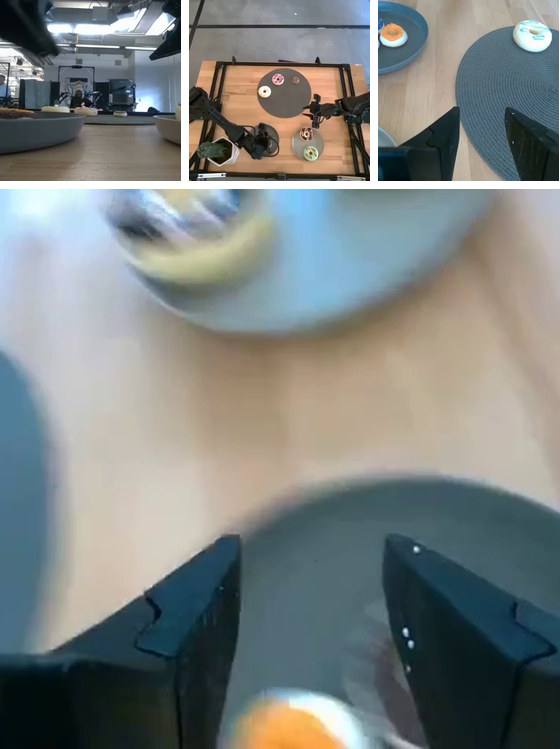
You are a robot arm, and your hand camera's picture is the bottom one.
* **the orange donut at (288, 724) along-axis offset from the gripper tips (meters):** 0.034
